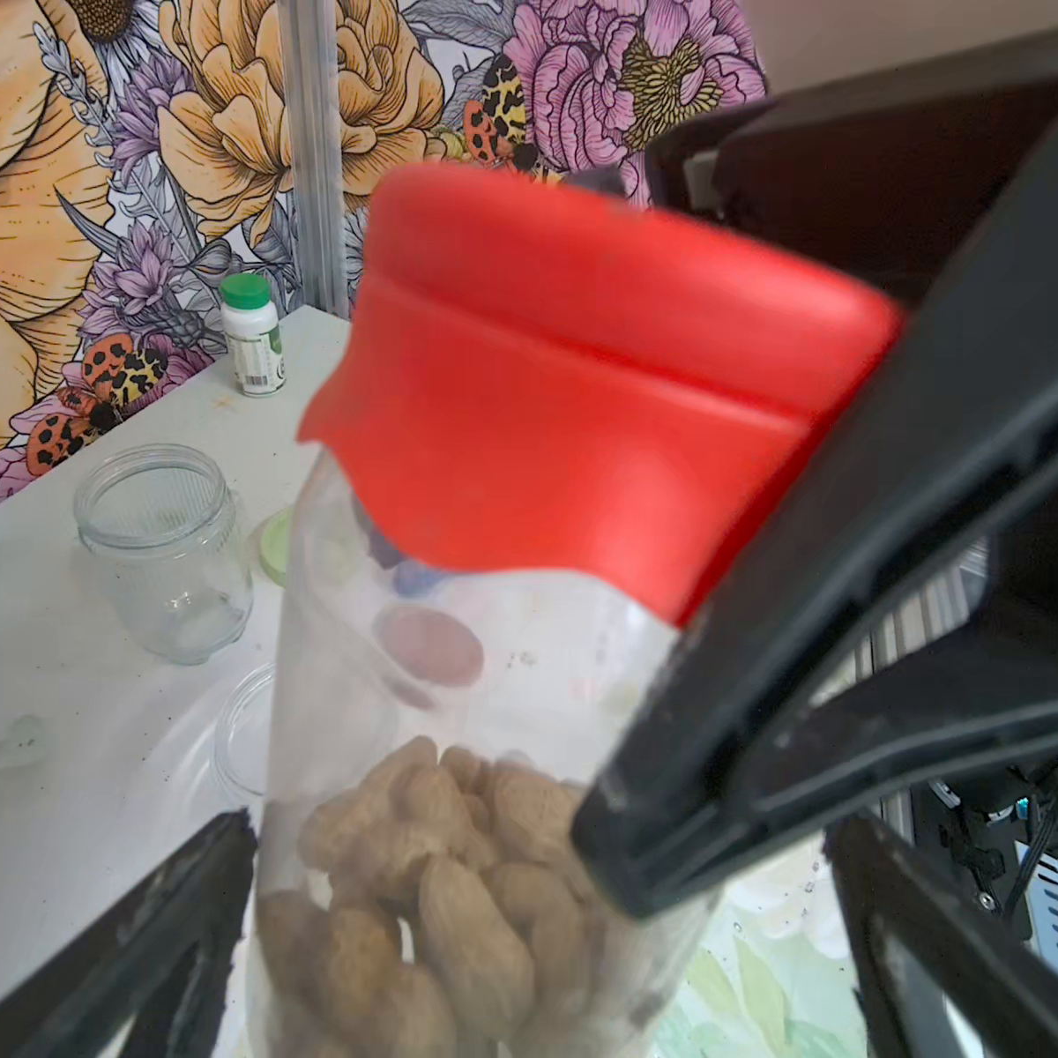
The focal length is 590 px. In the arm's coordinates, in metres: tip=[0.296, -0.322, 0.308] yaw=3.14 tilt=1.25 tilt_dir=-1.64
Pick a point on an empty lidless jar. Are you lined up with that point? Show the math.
Empty lidless jar: pixel (165, 549)
Going straight down, the gripper lands at: (435, 1046)
Gap right in the image ≈ -0.181 m
Gap up in the image ≈ 0.190 m
Image right, in the arm's axes = (cos(yaw), sin(yaw)) = (cos(3.14), sin(3.14)) = (-1.000, 0.002)
Image up, in the arm's axes = (-sin(yaw), cos(yaw)) = (-0.002, -1.000)
Move = gap right × image right + gap up × image up = -0.181 × (-1.000, 0.002) + 0.190 × (-0.002, -1.000) = (0.181, -0.190) m
Goal = tip + move = (0.296, -0.322) + (0.181, -0.190) = (0.477, -0.512) m
Length of the move = √(0.181² + (-0.190)²) = 0.262 m
Lined up (within 0.02 m)? 0.262 ≥ 0.02, so no
